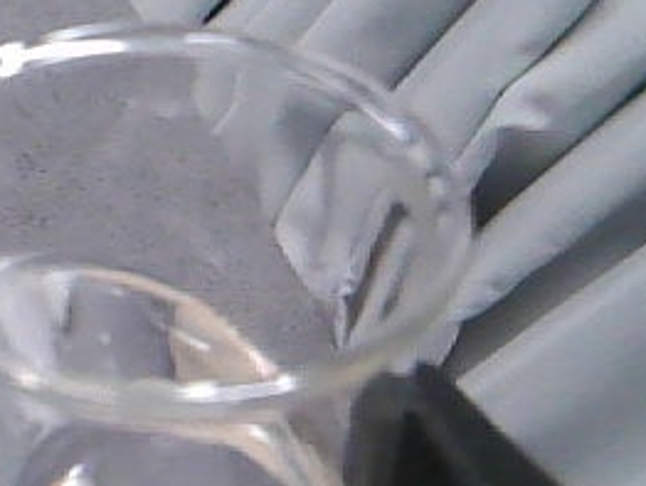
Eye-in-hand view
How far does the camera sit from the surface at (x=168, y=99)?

121 mm

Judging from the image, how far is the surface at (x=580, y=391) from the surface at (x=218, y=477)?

494 mm

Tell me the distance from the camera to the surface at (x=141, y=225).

140 mm

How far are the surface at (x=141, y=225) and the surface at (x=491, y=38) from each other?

448 mm

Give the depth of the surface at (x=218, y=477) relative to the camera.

100 mm

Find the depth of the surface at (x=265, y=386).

95 mm

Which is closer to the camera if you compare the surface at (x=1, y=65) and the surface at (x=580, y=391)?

the surface at (x=1, y=65)

